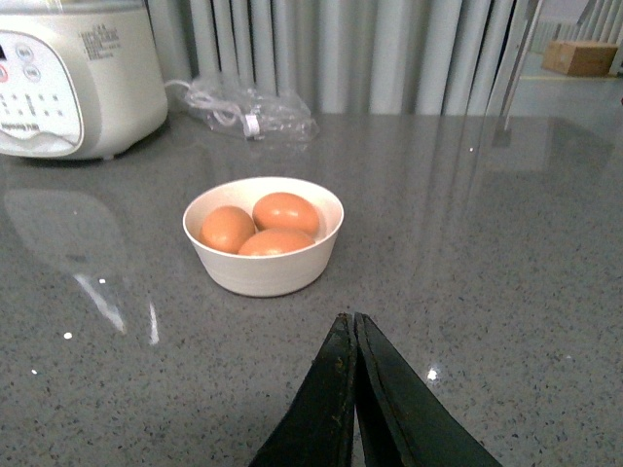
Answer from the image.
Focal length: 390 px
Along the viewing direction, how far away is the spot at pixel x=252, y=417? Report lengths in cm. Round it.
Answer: I'd estimate 20 centimeters.
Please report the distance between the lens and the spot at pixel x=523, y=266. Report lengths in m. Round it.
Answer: Roughly 0.31 meters.
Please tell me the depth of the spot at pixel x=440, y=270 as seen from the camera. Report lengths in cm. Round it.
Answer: Its depth is about 31 centimeters.
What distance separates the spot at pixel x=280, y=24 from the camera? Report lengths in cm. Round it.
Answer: Around 61 centimeters.
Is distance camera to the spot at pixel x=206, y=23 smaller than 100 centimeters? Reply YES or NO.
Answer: YES.
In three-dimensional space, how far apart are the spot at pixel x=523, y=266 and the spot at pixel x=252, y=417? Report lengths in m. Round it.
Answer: roughly 0.24 meters
